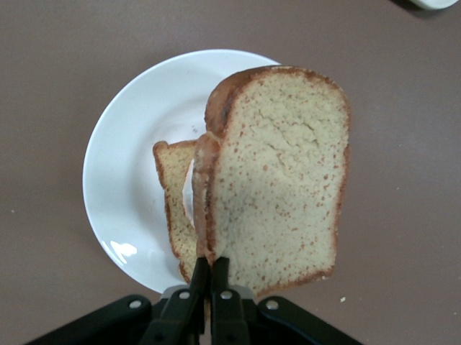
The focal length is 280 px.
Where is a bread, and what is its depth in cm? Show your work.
Position in the image: (271, 156)
Opposite edges: (260, 294), (278, 66)
Span in pixels = √((278 − 260)² + (294 − 66)²) = 229 px
Physical span ≈ 12.8 cm
Depth = focal length × physical span / span in pixels = 280 × 12.8 / 229 = 15.7 cm
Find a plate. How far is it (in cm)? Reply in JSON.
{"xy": [159, 107], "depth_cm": 22.5}
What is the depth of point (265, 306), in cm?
10.8
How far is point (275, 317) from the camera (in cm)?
10.2
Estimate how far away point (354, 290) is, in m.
0.342
